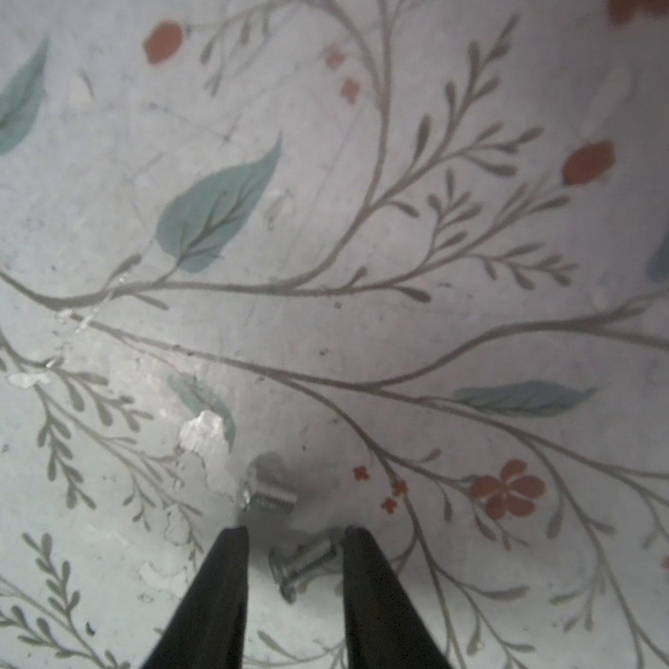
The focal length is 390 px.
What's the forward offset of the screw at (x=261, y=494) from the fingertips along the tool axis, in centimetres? Ignoring sideways offset, the screw at (x=261, y=494) is ahead of the fingertips along the gripper's axis by 0.5 cm.
